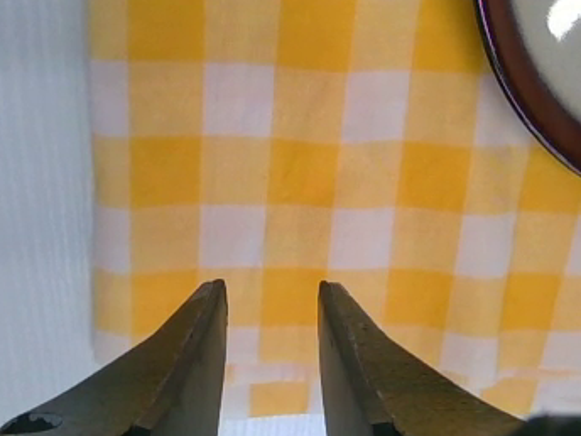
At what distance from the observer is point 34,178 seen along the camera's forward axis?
236 millimetres

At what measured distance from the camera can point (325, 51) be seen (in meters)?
0.224

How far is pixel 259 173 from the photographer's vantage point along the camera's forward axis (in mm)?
239

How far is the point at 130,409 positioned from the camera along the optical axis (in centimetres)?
7.7

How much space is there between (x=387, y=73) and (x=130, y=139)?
91mm

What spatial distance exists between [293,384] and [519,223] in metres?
0.111

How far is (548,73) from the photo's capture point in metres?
0.228

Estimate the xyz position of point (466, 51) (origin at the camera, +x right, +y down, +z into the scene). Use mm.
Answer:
(61, -57, 229)

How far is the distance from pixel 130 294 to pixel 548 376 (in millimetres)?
177

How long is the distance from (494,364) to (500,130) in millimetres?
97

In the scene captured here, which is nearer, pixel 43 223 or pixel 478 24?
pixel 478 24

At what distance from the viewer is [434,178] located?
9.65 inches

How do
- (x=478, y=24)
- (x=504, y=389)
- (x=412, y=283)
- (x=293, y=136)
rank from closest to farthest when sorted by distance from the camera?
(x=478, y=24)
(x=293, y=136)
(x=412, y=283)
(x=504, y=389)

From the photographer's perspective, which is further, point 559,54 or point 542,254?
point 542,254

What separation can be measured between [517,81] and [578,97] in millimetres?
28

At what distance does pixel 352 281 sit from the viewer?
0.258 meters

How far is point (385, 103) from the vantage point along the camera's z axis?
0.233m

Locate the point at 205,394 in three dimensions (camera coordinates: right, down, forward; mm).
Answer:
(-13, 28, 104)

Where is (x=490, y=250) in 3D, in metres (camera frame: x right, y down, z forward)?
(0.077, 0.013, 0.257)

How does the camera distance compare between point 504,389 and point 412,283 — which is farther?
point 504,389

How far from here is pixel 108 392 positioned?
0.275ft

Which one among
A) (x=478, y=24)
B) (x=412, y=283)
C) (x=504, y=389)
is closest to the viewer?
(x=478, y=24)
